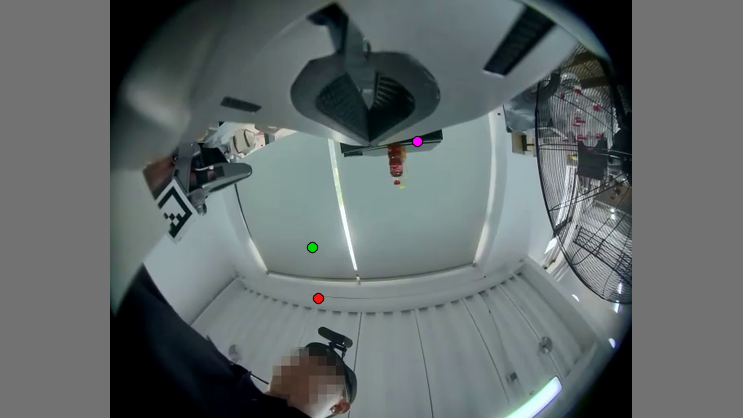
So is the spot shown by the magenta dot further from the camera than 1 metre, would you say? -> No
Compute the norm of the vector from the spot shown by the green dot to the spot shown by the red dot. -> 0.82 metres
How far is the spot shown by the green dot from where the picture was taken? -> 1.48 metres
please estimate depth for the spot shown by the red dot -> 1.49 metres
